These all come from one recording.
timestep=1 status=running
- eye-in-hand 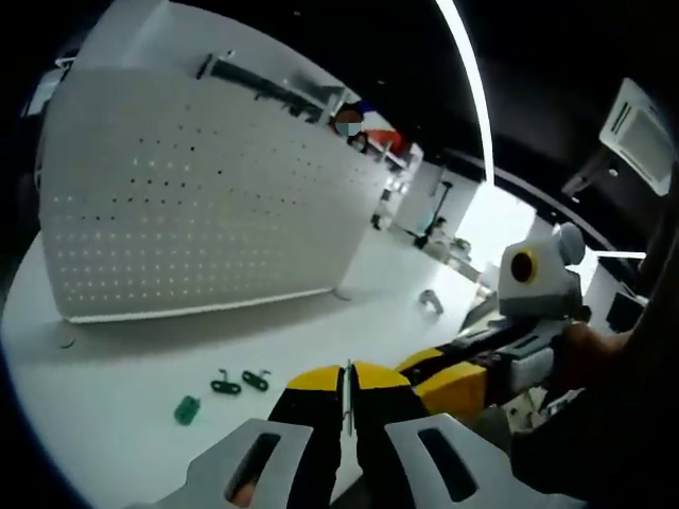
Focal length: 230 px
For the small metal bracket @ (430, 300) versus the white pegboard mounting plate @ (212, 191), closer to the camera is the white pegboard mounting plate.
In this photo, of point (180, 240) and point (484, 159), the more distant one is point (484, 159).
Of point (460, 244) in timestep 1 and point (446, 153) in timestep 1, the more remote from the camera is point (446, 153) in timestep 1.
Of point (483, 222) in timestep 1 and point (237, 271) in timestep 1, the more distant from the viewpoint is point (483, 222) in timestep 1.
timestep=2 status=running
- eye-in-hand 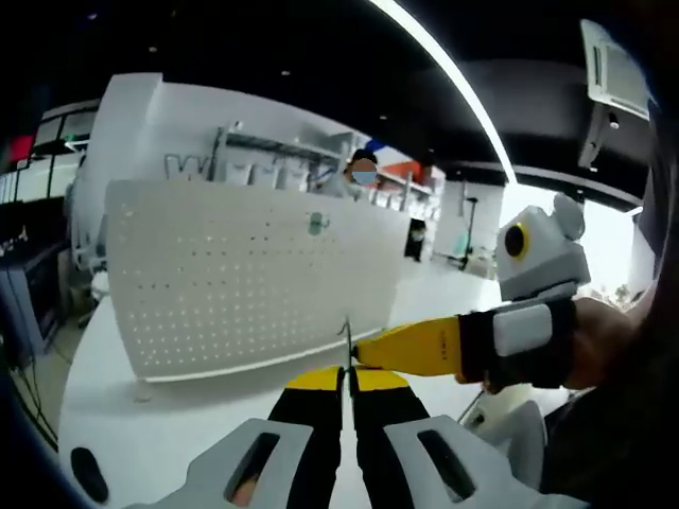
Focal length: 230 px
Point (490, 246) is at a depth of 449.6 cm.
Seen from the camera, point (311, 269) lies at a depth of 46.7 cm.
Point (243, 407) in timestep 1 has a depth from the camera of 23.7 cm.
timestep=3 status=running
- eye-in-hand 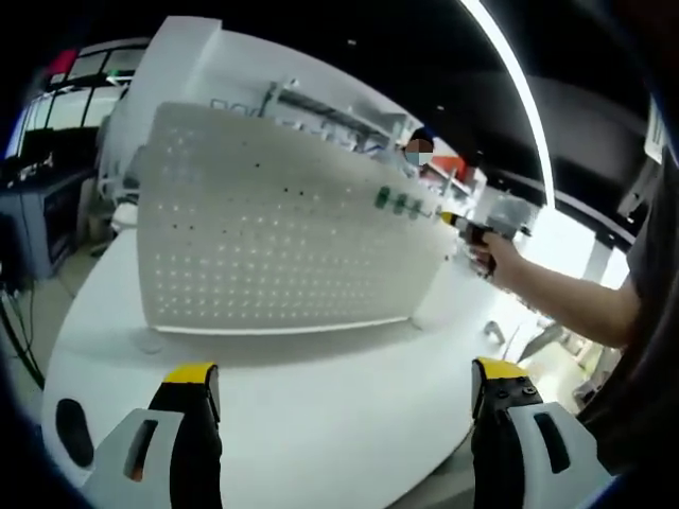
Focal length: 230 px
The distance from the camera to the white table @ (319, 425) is 27.1 cm.
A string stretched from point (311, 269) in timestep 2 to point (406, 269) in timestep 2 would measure 126.2 cm.
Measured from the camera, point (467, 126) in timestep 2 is 272.9 cm away.
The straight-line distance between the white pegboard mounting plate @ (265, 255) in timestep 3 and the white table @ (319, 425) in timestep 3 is 28.2 cm.
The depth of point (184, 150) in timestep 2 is 190.8 cm.
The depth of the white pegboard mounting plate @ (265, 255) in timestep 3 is 34.5 cm.
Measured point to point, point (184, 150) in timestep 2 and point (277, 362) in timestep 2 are 268.8 cm apart.
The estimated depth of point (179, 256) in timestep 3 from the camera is 27.1 cm.
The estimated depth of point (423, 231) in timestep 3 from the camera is 51.3 cm.
